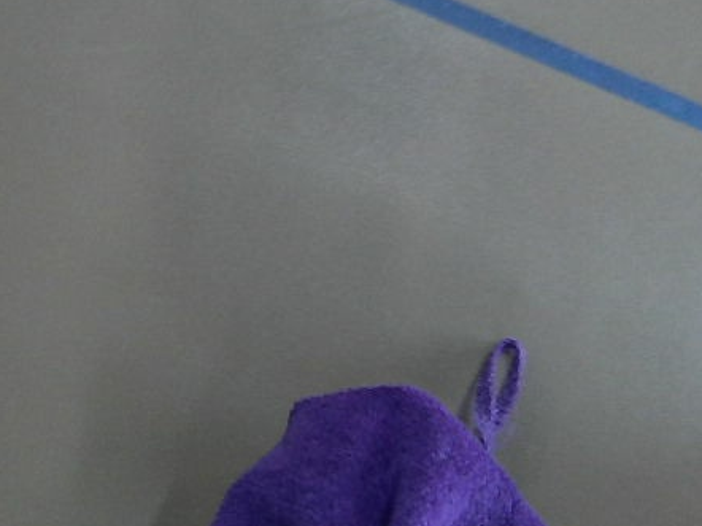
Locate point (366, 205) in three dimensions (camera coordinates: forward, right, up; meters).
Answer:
(0.253, 0.005, 0.020)

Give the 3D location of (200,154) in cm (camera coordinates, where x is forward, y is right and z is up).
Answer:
(24.6, -5.1, 3.7)

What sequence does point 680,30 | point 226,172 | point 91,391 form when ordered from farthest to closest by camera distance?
point 680,30 → point 226,172 → point 91,391

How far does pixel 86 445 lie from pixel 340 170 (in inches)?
4.77

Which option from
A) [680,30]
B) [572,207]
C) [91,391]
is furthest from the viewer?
[680,30]

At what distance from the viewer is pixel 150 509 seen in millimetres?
220

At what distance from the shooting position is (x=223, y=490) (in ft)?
0.738

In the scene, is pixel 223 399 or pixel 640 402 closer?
pixel 223 399

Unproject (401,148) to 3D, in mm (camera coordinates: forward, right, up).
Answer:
(259, 18, 40)

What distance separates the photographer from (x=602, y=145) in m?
0.273

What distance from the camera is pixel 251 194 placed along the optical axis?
247 mm

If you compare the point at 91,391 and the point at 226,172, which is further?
the point at 226,172

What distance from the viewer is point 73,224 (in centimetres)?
23.4

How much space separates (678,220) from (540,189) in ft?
0.171

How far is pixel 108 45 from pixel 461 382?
0.545 ft

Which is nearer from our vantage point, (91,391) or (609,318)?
(91,391)

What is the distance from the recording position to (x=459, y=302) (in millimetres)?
252

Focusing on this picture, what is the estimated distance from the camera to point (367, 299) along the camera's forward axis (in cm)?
24.6

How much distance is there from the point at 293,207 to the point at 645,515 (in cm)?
15.4

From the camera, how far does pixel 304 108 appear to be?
0.256 metres

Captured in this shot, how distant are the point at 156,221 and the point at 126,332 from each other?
38 millimetres

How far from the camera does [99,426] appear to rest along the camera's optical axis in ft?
0.730

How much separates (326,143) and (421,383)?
88 mm
